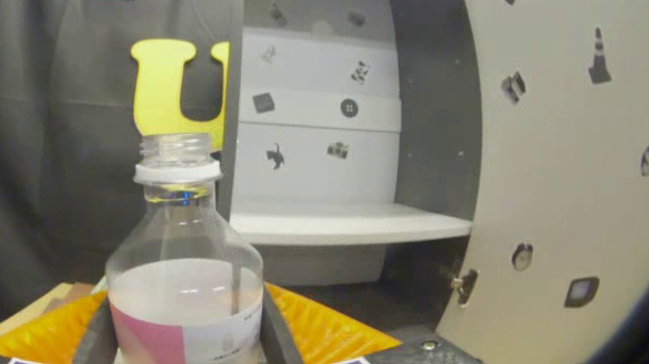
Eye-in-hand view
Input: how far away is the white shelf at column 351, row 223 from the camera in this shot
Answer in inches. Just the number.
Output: 19.6
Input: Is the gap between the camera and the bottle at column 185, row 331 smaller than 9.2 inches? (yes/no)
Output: yes
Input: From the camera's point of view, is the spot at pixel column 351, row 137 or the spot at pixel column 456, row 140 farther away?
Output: spot at pixel column 351, row 137
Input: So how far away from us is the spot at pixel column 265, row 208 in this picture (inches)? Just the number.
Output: 22.1
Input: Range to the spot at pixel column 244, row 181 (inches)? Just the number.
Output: 25.5
